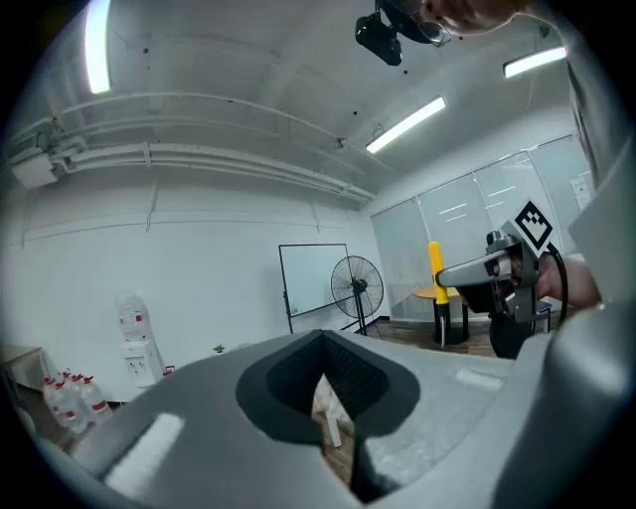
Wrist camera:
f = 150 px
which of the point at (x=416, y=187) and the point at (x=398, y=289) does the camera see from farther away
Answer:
The point at (x=398, y=289)
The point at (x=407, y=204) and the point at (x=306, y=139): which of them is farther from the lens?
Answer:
The point at (x=407, y=204)
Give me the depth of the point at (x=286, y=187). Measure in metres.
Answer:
2.36 m
